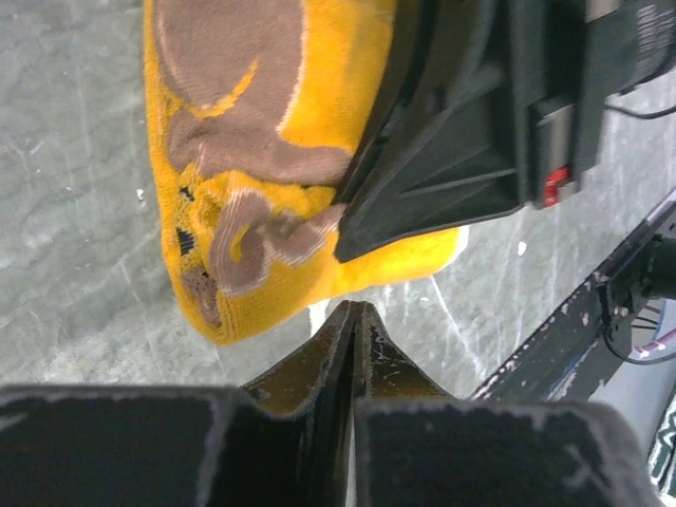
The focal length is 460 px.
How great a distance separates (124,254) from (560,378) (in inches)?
13.89

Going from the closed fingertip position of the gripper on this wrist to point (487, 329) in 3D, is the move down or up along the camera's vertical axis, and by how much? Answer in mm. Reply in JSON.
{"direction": "down", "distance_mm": 35}

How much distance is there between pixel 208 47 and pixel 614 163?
0.375m

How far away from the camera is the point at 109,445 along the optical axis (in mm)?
33

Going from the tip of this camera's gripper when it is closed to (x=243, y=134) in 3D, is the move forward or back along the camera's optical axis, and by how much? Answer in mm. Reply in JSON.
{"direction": "forward", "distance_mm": 23}

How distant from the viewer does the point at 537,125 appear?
0.456 ft

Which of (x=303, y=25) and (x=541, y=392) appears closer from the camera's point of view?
(x=303, y=25)

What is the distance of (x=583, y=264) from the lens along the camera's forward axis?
0.383m

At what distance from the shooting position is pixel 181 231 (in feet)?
0.550

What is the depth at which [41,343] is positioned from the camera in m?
0.168

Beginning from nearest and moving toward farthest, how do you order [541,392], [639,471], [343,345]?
[639,471], [343,345], [541,392]

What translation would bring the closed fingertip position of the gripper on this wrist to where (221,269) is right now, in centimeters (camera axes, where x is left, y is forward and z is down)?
(4.4, 0.3, -1.3)

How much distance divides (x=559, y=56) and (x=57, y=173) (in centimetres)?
16.8

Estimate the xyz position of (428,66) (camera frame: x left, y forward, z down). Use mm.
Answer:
(-28, 139, -58)

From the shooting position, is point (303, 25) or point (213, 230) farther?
point (303, 25)

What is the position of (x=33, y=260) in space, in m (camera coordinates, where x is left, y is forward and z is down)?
(0.104, 0.164, 0.002)

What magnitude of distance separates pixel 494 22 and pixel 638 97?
385 millimetres

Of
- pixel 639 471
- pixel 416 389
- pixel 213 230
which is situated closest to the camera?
pixel 639 471

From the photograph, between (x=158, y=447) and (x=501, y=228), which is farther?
(x=501, y=228)

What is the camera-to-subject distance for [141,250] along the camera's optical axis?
0.183 m

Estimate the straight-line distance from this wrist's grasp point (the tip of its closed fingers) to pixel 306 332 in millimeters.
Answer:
86

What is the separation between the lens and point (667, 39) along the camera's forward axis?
13.3 centimetres

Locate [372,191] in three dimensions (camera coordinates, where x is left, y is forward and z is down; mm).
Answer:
(-13, 167, -23)

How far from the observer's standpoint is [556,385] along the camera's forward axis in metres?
0.372

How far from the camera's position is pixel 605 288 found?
0.396 metres

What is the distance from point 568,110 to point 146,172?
152 mm

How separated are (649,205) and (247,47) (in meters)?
0.453
